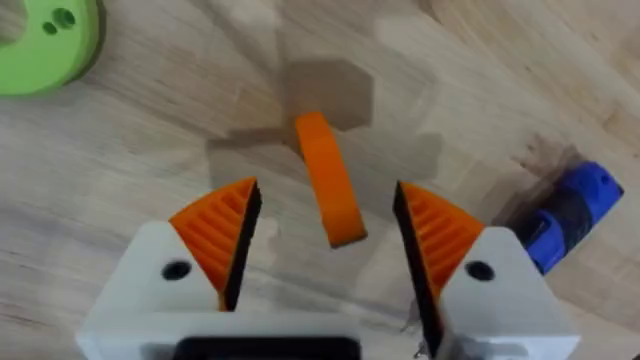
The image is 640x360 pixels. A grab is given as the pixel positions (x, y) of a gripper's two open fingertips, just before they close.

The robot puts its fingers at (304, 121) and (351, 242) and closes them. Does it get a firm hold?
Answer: Yes

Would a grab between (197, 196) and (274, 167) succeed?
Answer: No

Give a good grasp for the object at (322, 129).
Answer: [[291, 192], [365, 170]]

